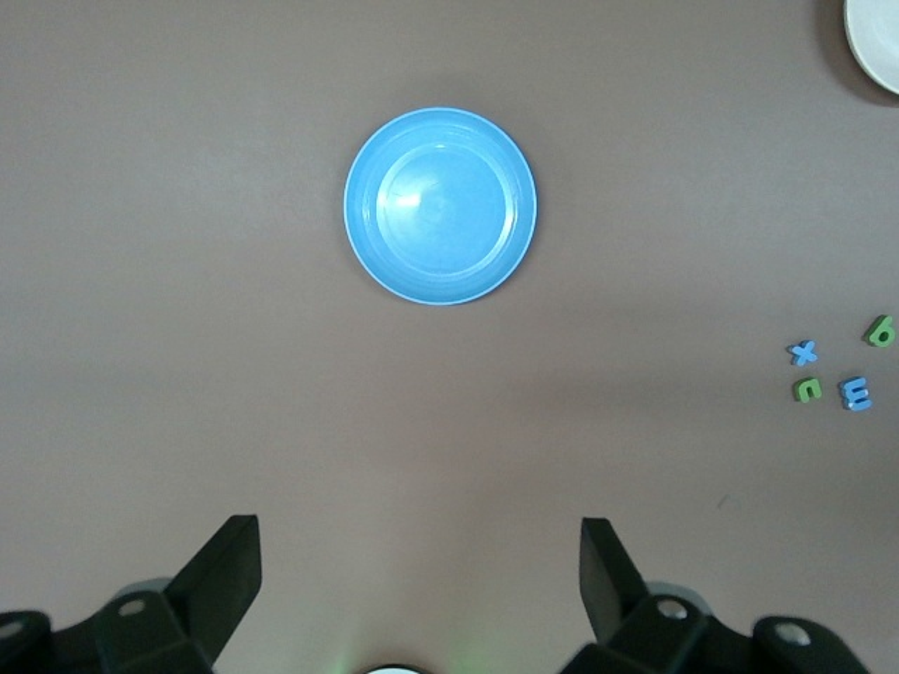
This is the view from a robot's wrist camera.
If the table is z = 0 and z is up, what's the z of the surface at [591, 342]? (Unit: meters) 0.000 m.
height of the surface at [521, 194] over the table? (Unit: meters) 0.018 m.
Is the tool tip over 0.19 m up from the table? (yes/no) Yes.
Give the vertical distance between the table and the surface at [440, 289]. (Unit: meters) 0.017 m.
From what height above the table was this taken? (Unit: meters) 0.603 m.
